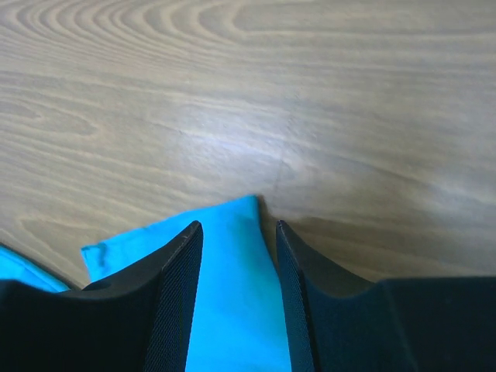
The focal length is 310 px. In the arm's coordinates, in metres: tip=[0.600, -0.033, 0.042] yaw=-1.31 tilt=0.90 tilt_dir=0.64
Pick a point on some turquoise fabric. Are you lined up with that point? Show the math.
Turquoise fabric: pixel (16, 267)
Going straight down, the gripper lands at: (254, 221)
Error right in the image ≈ -0.237 m
Error up in the image ≈ -0.056 m
Image right, in the arm's axes = (cos(yaw), sin(yaw)) = (cos(-1.31), sin(-1.31)) = (0.258, -0.966)
Image up, in the arm's axes = (-sin(yaw), cos(yaw)) = (0.966, 0.258)
Move = error right × image right + error up × image up = -0.237 × (0.258, -0.966) + (-0.056) × (0.966, 0.258) = (-0.115, 0.214) m
New position = tip + move = (0.600, -0.033) + (-0.115, 0.214) = (0.485, 0.181) m
Length of the move = √((-0.115)² + 0.214²) = 0.243 m
Lined up (within 0.02 m)? 0.243 ≥ 0.02, so no
